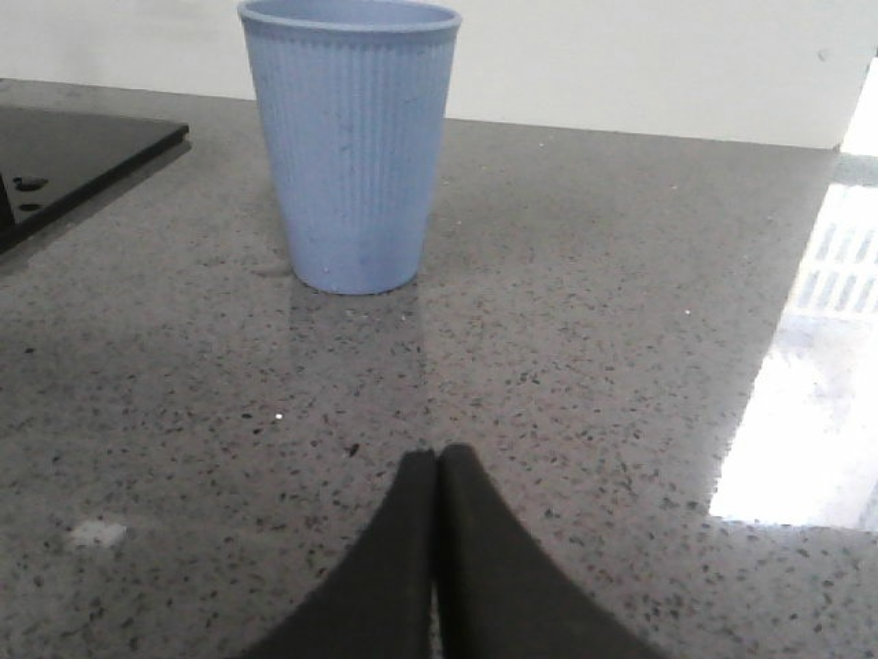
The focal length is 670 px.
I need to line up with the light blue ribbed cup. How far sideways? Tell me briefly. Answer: From here, 2.9cm to the left.
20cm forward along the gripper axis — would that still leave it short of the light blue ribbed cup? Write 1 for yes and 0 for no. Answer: 0
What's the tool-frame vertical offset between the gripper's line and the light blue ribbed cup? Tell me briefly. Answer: 6.7cm up.
